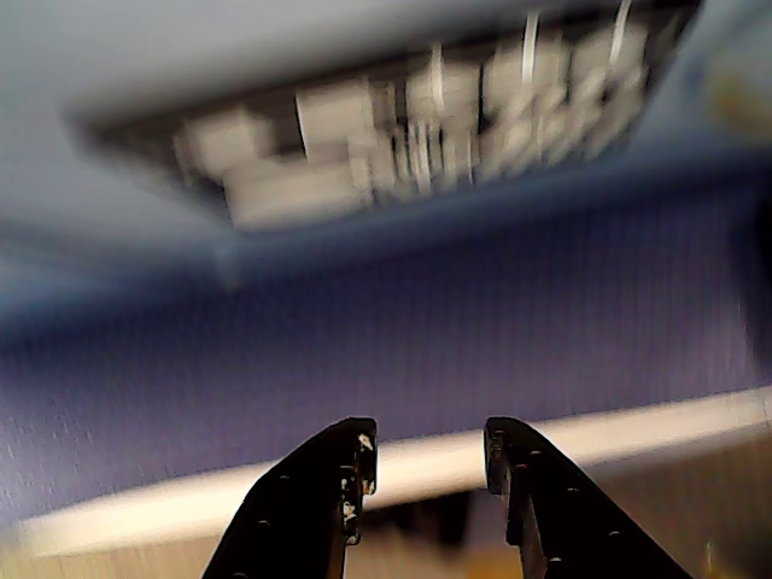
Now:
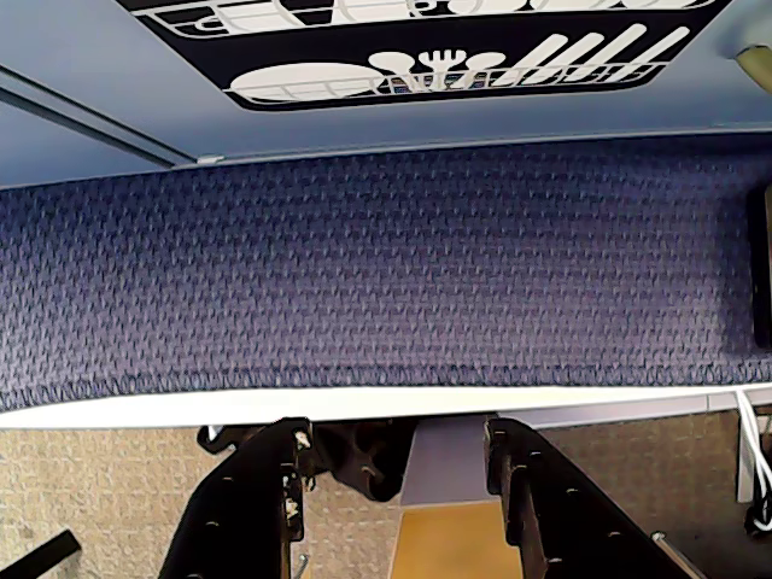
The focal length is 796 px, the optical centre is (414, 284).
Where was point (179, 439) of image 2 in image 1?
out of view
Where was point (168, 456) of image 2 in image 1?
out of view
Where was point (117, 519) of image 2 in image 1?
out of view
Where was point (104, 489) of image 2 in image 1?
out of view
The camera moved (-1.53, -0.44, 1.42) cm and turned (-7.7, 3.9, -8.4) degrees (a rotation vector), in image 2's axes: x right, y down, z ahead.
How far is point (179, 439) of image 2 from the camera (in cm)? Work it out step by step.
Same point in image 1: out of view, so can't triangulate
Depth: about 109.3 cm
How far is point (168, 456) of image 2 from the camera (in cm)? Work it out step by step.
Same point in image 1: out of view, so can't triangulate
Depth: about 110.0 cm
